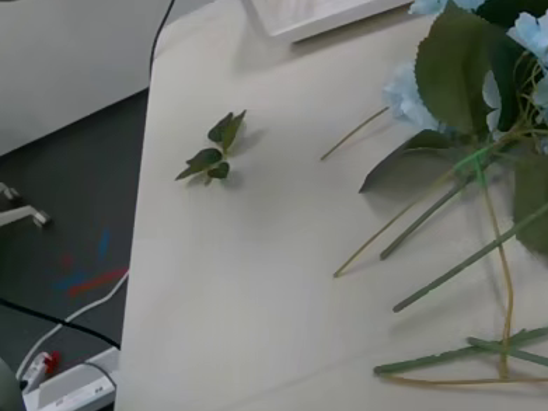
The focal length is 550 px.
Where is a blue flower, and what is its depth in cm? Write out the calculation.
Position in the image: (402, 96)
Opposite edges: (393, 72), (419, 130)
Span in the image = sqrt((419 - 393)^2 + (130 - 72)^2) = 64 px
True span ≈ 6.1 cm
Depth = focal length * true span / span in the image = 550 * 6.1 / 64 = 52.4 cm
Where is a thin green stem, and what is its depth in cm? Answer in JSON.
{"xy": [533, 335], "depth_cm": 38.9}
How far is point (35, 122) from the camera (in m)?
2.73
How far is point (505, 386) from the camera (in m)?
0.38
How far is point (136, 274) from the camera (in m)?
0.61
